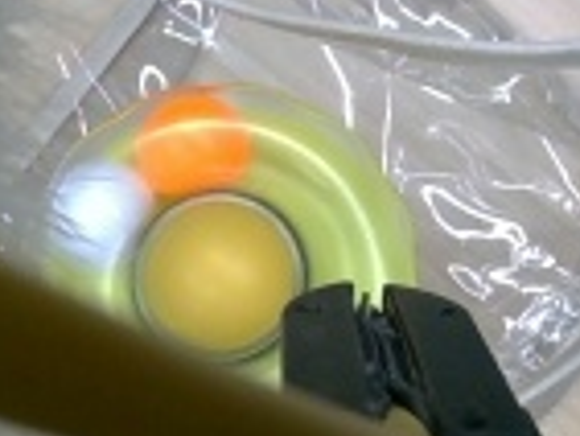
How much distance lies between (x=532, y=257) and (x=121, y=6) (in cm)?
21.3

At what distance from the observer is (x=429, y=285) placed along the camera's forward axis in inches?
16.00

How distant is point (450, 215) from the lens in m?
0.407

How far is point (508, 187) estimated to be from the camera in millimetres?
410

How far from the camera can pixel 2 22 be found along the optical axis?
0.385 metres

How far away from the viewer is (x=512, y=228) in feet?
1.343

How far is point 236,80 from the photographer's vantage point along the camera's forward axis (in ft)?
1.305

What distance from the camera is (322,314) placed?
0.118m

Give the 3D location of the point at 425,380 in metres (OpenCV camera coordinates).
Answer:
(0.014, 0.016, 0.088)

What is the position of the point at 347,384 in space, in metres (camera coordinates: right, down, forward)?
(0.006, 0.017, 0.091)

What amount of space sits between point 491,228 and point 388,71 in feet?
0.276

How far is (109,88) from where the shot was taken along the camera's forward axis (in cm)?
39.1

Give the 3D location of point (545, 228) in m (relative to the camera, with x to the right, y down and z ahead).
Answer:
(0.117, 0.005, 0.411)

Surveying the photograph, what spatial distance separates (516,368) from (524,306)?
0.094 feet

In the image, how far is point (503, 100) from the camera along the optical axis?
41.1 centimetres
